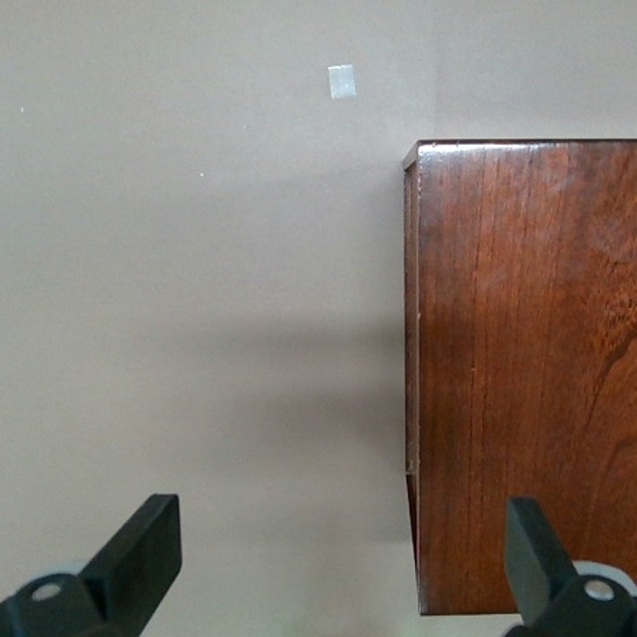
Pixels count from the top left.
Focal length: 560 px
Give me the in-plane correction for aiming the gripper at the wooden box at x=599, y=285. 15.4 centimeters to the right and 5.4 centimeters up
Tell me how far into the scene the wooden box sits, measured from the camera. approximately 36.4 centimeters
